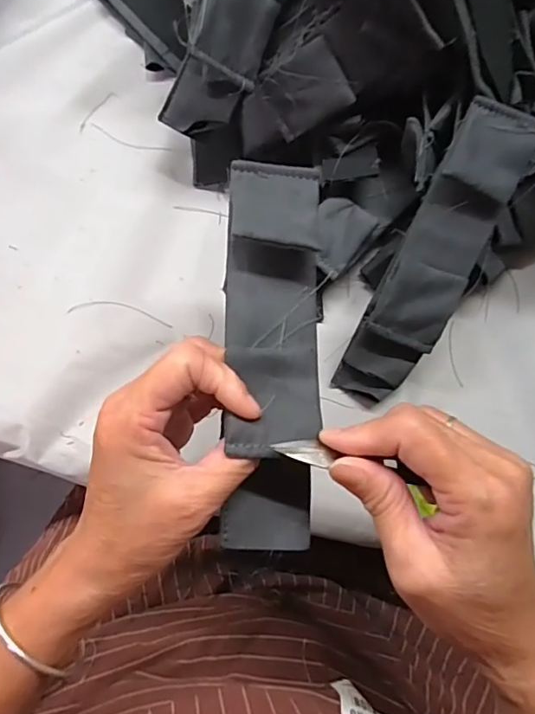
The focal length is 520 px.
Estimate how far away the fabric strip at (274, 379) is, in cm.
25.1
